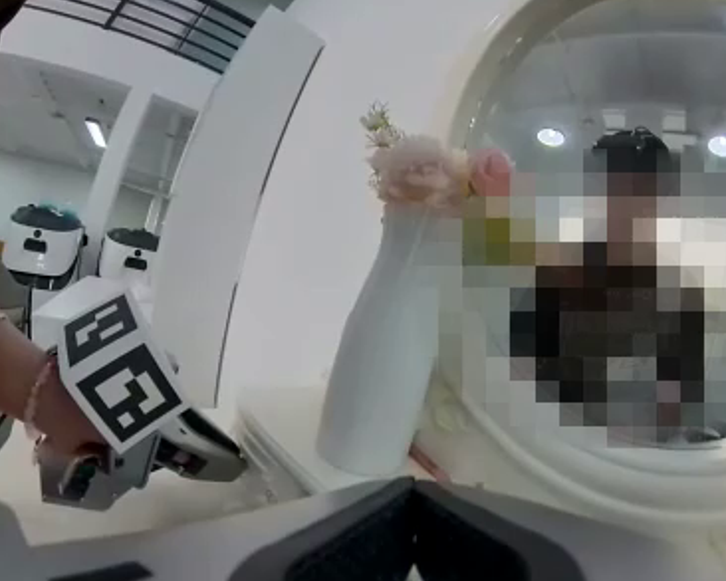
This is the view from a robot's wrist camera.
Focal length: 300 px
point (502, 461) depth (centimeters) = 20.6
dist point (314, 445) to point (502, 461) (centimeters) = 17.5
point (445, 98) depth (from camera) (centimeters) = 34.7
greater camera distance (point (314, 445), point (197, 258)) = point (197, 258)
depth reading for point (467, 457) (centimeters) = 23.4
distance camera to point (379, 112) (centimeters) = 28.0
